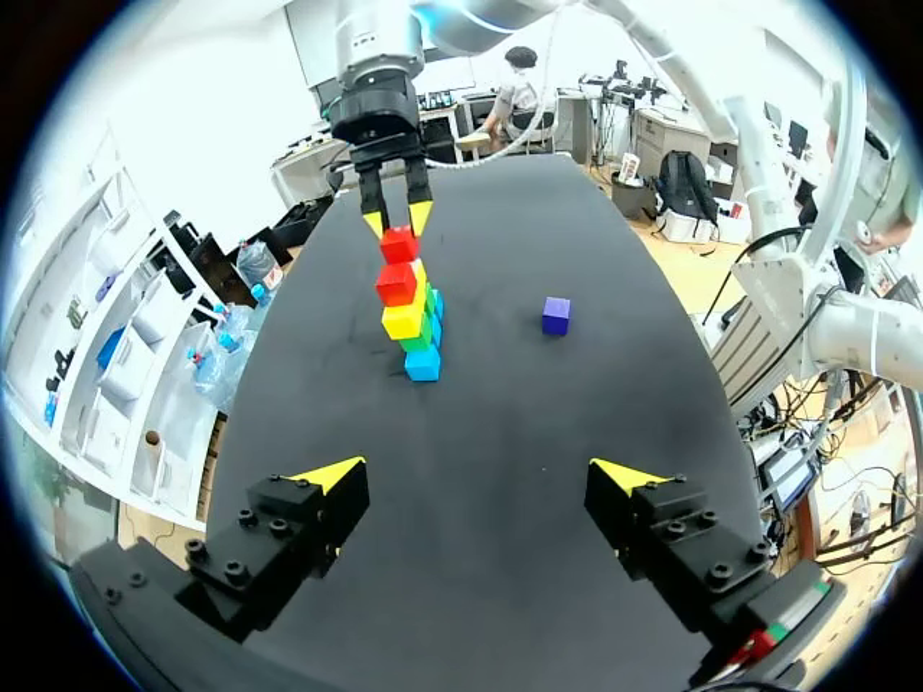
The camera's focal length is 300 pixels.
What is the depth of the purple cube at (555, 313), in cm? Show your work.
Physical size ≈ 4.2 cm
Edge pixels: (554, 335), (557, 299)
Size in the image = sqrt((557 - 554)^2 + (335 - 299)^2) = 36 px
Depth = focal length * physical size / size in the image = 300 * 4.2 / 36 = 35.0 cm
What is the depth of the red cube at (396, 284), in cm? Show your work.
Physical size ≈ 4.1 cm
Edge pixels: (396, 264), (396, 306)
Size in the image = 306 - 264 = 42 px
Depth = focal length * physical size / size in the image = 300 * 4.1 / 42 = 29.3 cm
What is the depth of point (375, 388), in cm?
34.4
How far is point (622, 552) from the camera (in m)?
0.070
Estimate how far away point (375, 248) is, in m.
0.527
